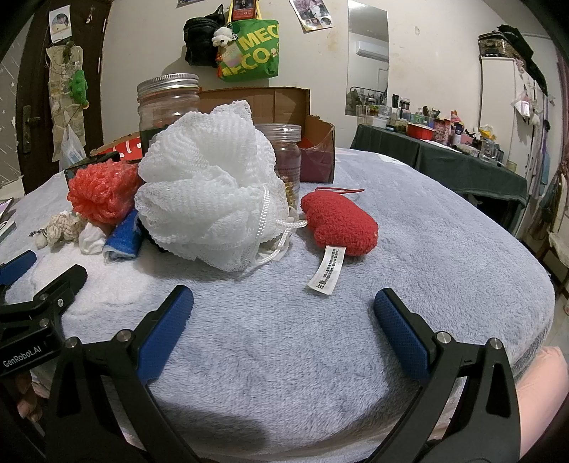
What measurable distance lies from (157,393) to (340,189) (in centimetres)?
24.8

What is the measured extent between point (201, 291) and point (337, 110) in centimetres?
140.5

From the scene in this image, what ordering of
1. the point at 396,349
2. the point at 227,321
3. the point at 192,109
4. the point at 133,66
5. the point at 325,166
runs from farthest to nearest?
the point at 133,66, the point at 325,166, the point at 192,109, the point at 227,321, the point at 396,349

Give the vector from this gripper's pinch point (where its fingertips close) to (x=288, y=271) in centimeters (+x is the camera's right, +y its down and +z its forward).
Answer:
(0.2, -1.0, 0.0)

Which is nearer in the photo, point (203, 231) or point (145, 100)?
point (203, 231)

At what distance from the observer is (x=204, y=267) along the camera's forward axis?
0.13 m

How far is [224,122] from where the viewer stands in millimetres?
95

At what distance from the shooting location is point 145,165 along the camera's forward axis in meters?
0.10

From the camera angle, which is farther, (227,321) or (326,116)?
(326,116)

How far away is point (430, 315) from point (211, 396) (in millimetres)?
113

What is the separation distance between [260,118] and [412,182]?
34.3 centimetres

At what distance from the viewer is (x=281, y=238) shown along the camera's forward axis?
0.488 feet

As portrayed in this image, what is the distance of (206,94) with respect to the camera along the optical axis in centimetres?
41.5

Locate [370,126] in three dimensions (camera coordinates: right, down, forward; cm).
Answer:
(51.5, -59.0, 112.1)

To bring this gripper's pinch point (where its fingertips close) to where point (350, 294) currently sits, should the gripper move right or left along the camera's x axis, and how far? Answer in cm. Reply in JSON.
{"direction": "right", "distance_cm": 3.6}

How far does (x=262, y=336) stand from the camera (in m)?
0.09

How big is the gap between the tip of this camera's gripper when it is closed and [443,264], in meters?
0.12

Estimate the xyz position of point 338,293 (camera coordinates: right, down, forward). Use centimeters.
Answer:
(3.0, 3.6, 11.3)

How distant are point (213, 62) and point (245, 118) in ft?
4.11

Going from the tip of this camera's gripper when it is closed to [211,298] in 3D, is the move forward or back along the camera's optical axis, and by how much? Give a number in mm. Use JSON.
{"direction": "back", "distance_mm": 22}

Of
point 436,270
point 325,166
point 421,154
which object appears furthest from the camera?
point 421,154

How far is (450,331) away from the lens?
8.2cm

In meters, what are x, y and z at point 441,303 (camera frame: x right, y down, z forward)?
(0.094, 0.045, 0.100)

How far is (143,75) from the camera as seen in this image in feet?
3.23

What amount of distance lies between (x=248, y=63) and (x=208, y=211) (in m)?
1.17

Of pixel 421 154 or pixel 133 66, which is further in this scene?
pixel 133 66

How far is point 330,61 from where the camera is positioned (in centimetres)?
104.7
